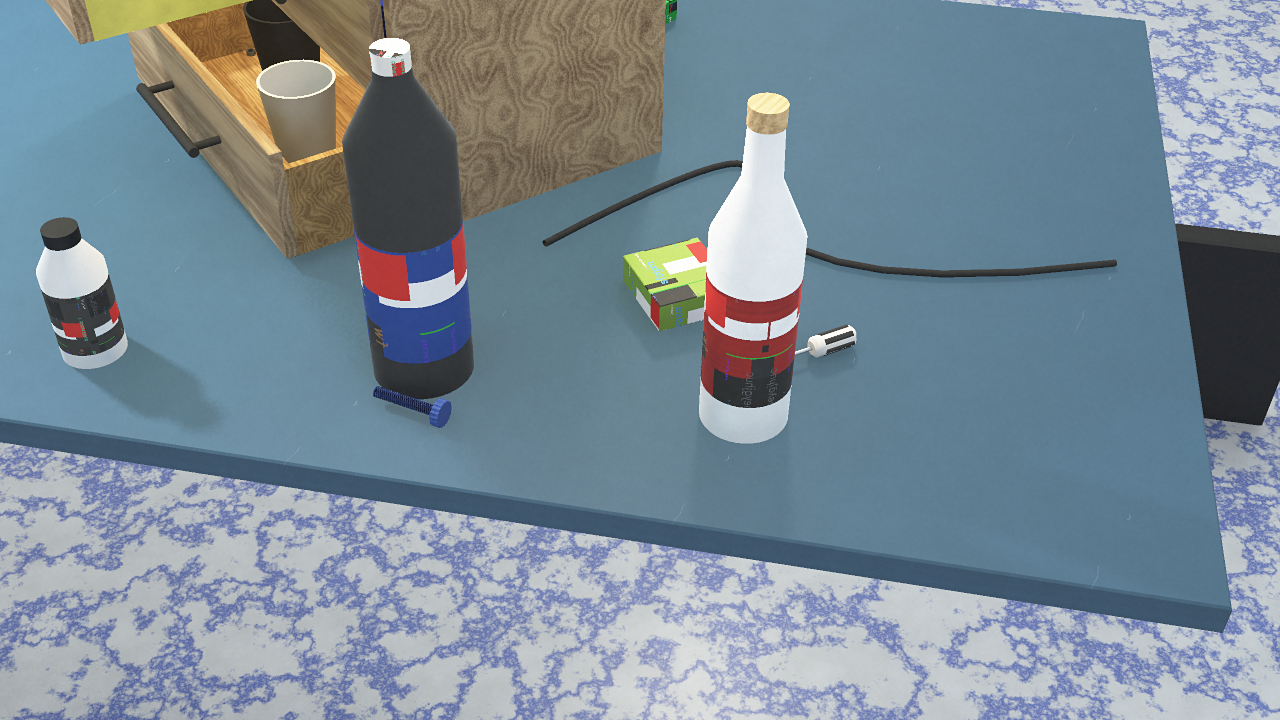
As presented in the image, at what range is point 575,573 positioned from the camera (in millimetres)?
2233

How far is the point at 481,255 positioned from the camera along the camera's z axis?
1.405 m

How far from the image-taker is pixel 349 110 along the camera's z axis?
1.579 m

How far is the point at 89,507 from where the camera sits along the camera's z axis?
2.325 m

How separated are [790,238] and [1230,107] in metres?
2.613

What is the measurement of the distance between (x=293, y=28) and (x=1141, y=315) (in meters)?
0.902

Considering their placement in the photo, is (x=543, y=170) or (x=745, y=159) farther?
(x=543, y=170)

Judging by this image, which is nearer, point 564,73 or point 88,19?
point 88,19

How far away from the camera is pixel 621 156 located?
1.523m

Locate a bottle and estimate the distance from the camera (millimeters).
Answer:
(79, 297), 1221 millimeters

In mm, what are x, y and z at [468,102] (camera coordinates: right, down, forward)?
(-162, -243, 1370)

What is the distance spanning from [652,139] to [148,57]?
1.796ft

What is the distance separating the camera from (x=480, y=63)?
53.26 inches

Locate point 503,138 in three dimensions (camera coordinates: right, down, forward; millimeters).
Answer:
(-133, -216, 1418)

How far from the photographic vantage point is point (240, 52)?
1674 millimetres

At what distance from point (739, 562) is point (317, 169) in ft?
3.717

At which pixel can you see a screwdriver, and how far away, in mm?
(830,341), 1284 mm

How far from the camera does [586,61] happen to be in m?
1.424
